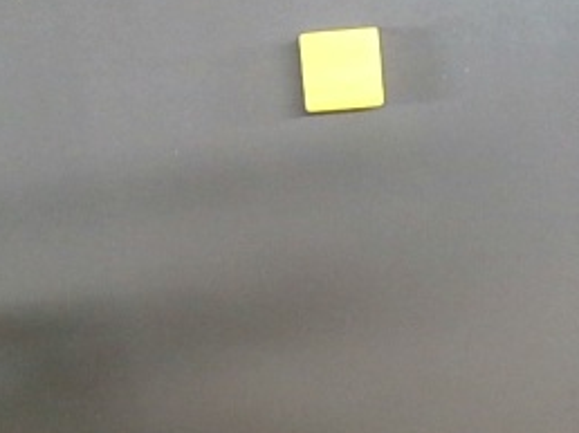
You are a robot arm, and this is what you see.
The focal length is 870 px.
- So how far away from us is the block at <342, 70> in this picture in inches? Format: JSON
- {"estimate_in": 21.7}
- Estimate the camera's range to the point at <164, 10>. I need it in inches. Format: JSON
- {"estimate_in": 23.6}
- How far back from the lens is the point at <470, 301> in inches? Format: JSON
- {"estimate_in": 24.2}
